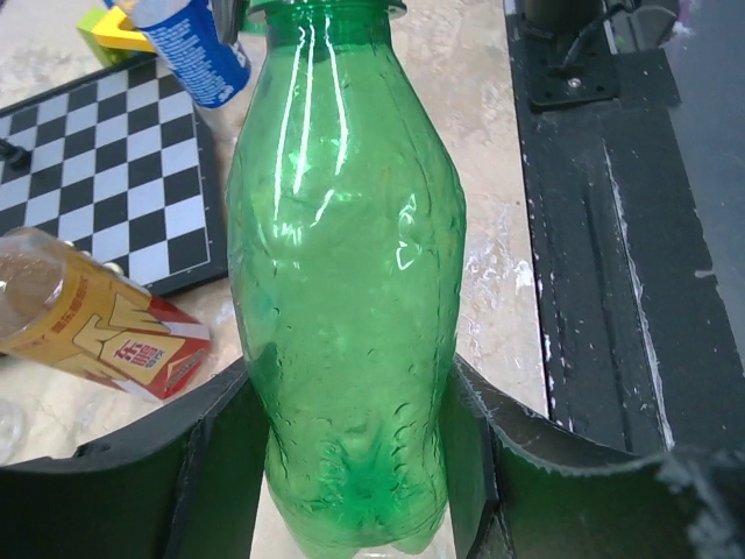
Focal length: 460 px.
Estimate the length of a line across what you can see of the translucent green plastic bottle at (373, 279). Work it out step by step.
Physical size ≈ 5.1 cm
Edge pixels: (231, 279), (460, 279)
Apparent size = 460 - 231 = 229 px
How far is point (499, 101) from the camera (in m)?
0.400
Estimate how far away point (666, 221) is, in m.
0.315
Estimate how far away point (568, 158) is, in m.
0.356
